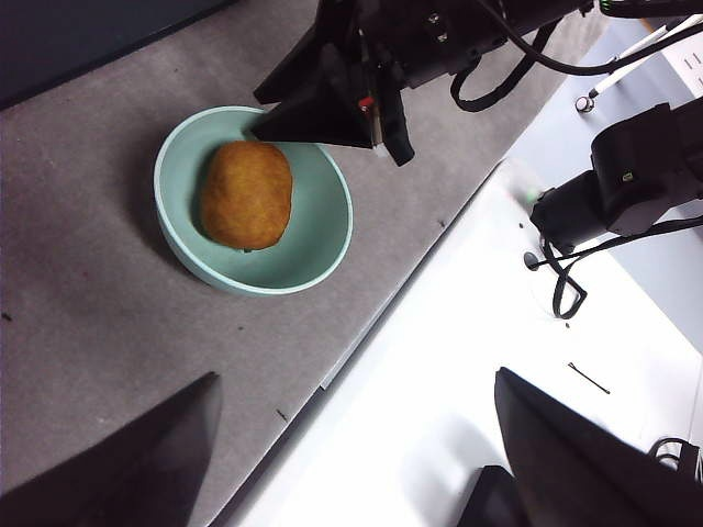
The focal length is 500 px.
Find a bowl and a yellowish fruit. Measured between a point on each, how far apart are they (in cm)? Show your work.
Bowl: at (319, 236), depth: about 33.3 cm
Yellowish fruit: at (246, 195), depth: about 29.3 cm
Offset across the image: about 4.5 cm
Depth offset = 33.3 - 29.3 = 4.0 cm
Total distance = sqrt(offset across the image^2 + depth offset^2) = sqrt(4.5^2 + 4.0^2) = 6.0 cm
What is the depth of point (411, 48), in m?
0.268
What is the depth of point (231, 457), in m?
0.289
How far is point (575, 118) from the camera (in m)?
2.136
